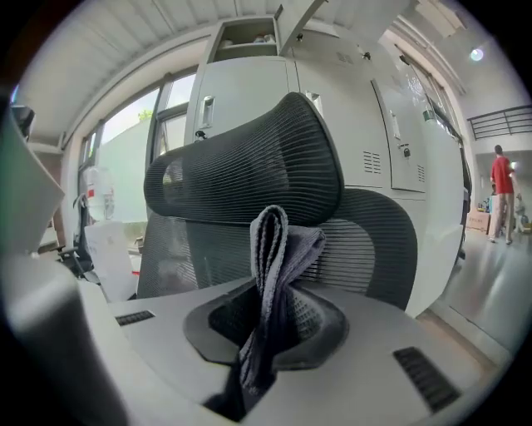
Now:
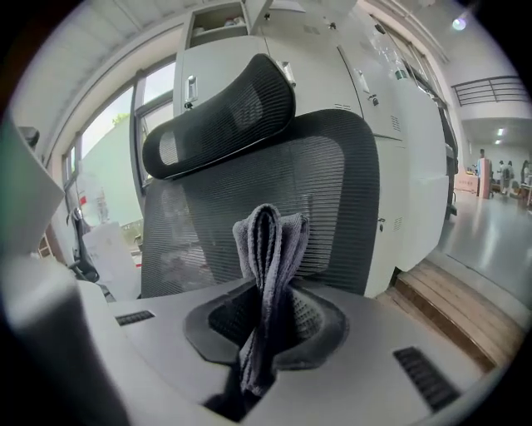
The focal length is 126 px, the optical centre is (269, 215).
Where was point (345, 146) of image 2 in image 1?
[378, 256]
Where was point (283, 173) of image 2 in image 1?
hidden
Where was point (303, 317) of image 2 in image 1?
on the gripper
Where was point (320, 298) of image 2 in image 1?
on the gripper
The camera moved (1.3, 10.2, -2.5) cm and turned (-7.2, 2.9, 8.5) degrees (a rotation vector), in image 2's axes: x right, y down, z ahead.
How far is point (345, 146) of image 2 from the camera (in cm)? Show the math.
Match in image 1: (378, 256)
Lens distortion: too large to triangulate
Depth ≈ 13.9 cm
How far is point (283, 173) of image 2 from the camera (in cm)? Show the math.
Match in image 1: hidden, so can't triangulate
Depth ≈ 17.6 cm
